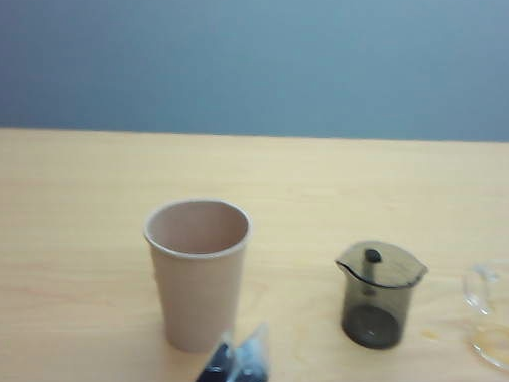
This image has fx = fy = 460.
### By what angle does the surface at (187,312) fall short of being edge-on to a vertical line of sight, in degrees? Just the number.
7

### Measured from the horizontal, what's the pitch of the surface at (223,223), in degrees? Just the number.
82

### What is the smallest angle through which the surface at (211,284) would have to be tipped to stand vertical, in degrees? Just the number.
8

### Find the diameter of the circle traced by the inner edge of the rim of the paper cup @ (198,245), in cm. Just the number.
7.0

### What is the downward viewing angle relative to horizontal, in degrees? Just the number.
28

